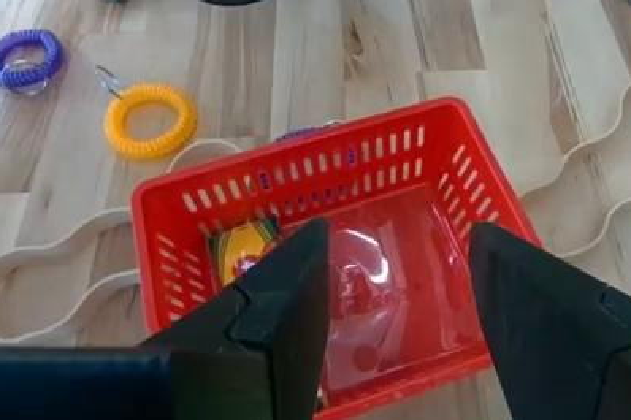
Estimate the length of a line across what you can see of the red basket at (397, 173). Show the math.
Actual size ≈ 11.3 cm
Opposite edges: (299, 139), (378, 406)
Apparent size = √((378 - 299)² + (406 - 139)²) = 278 px
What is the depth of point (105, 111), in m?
0.309
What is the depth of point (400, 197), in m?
0.273
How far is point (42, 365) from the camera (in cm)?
3.5
